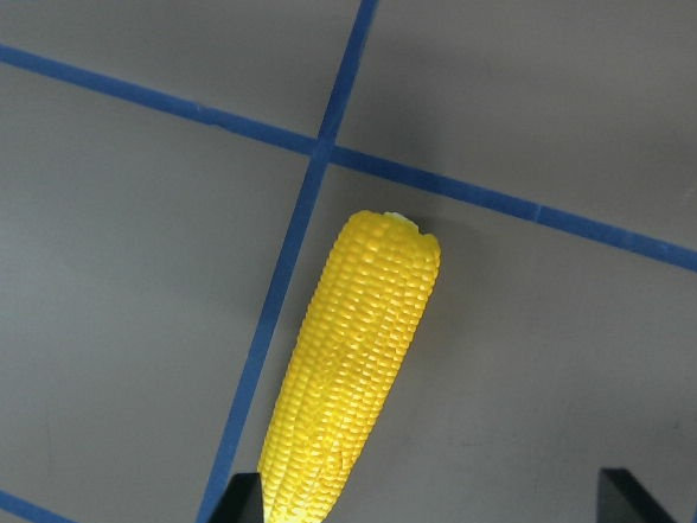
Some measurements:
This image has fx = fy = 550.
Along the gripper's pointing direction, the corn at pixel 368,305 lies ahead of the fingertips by 85 millimetres.
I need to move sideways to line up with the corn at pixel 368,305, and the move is 19 millimetres to the left.
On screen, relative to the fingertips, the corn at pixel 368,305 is higher.
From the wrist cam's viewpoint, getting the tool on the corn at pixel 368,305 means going up.
